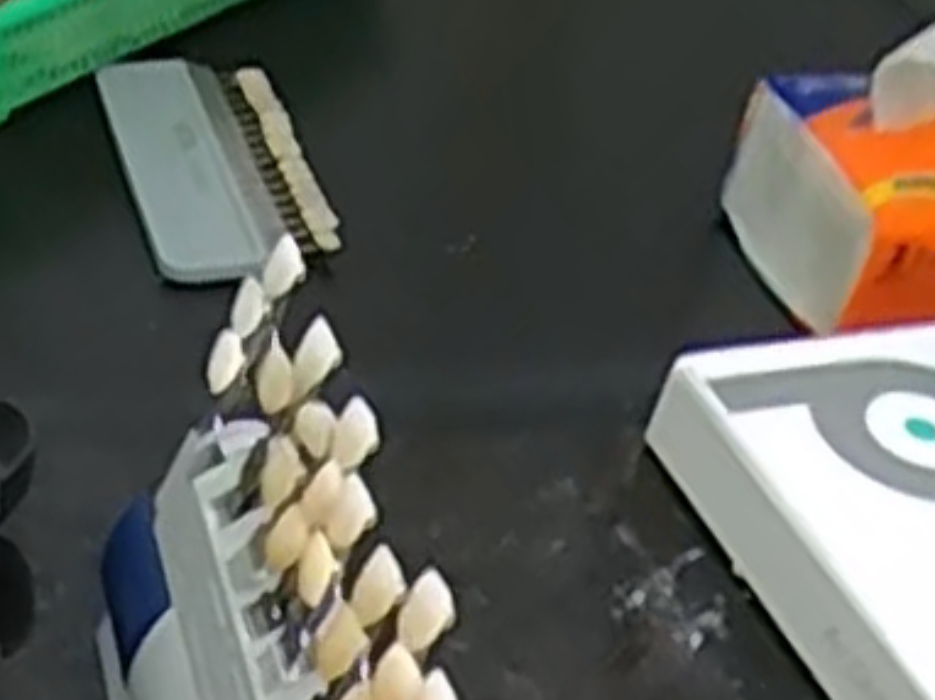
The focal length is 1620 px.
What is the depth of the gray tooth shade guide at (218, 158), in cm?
60.5
